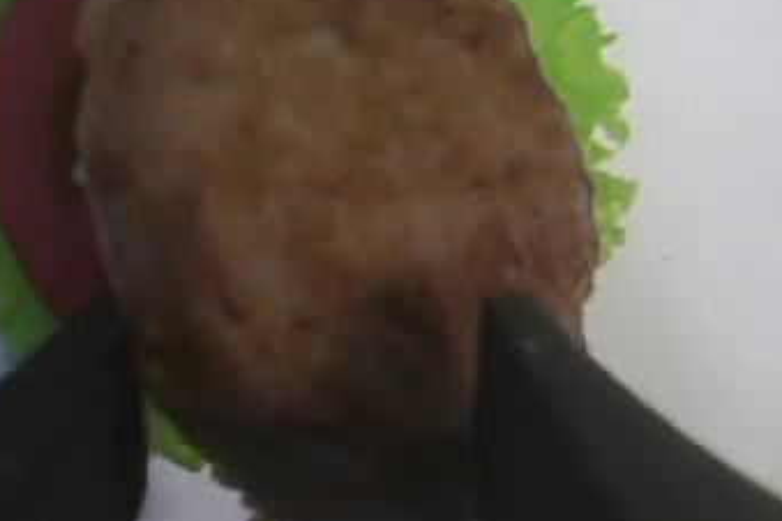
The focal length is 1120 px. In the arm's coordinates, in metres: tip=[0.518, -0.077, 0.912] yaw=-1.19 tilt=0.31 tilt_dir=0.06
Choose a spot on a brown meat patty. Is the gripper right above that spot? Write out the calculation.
Brown meat patty: pixel (324, 176)
Going straight down, the gripper lands at: (313, 382)
Offset right in the picture ≈ 0.000 m
Offset up in the picture ≈ 0.024 m
Picture right, in the arm's axes = (cos(yaw), sin(yaw)) = (cos(-1.19), sin(-1.19)) = (0.372, -0.928)
Picture up, in the arm's axes = (-sin(yaw), cos(yaw)) = (0.928, 0.372)
Move = offset right * picture right + offset up * picture up = 0.000 * (0.372, -0.928) + 0.024 * (0.928, 0.372) = (0.022, 0.009) m
Goal = tip + move = (0.518, -0.077) + (0.022, 0.009) = (0.540, -0.068) m
Distance to move = sqrt(0.022^2 + 0.009^2) = 0.024 m
Lined up (within 0.02 m)? 0.024 >= 0.02, so no
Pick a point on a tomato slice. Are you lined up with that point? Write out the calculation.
Tomato slice: pixel (33, 132)
Going straight down, the gripper lands at: (313, 382)
Offset right in the picture ≈ -0.036 m
Offset up in the picture ≈ 0.024 m
Picture right, in the arm's axes = (cos(yaw), sin(yaw)) = (cos(-1.19), sin(-1.19)) = (0.372, -0.928)
Picture up, in the arm's axes = (-sin(yaw), cos(yaw)) = (0.928, 0.372)
Move = offset right * picture right + offset up * picture up = -0.036 * (0.372, -0.928) + 0.024 * (0.928, 0.372) = (0.009, 0.042) m
Goal = tip + move = (0.518, -0.077) + (0.009, 0.042) = (0.527, -0.035) m
Distance to move = sqrt(0.009^2 + 0.042^2) = 0.043 m
Lined up (within 0.02 m)? 0.043 >= 0.02, so no
